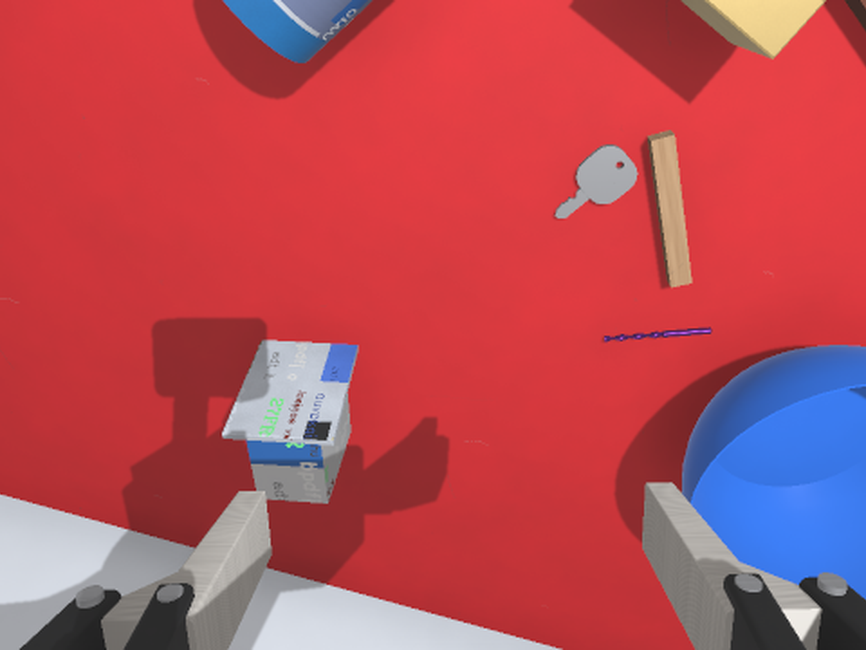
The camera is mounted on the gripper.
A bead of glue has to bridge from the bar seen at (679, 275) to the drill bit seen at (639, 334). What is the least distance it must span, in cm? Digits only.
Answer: 3.3
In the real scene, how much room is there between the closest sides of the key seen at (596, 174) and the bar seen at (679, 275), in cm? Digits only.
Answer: 0.8
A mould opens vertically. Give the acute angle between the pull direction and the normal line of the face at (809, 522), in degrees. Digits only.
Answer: 60
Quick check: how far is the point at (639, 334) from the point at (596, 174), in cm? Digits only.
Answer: 10.3
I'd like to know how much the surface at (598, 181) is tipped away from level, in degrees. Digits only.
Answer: 0
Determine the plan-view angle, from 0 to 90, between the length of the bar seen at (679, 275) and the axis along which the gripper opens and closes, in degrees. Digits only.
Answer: 75
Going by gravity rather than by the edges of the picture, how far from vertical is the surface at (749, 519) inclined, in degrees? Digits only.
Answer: 30
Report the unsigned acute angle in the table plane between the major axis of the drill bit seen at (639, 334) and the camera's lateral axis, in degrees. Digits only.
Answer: 9
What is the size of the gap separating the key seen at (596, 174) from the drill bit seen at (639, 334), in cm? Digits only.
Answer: 8.0
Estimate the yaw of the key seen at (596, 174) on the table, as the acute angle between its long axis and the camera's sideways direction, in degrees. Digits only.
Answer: 45
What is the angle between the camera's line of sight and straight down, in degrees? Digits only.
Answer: 31
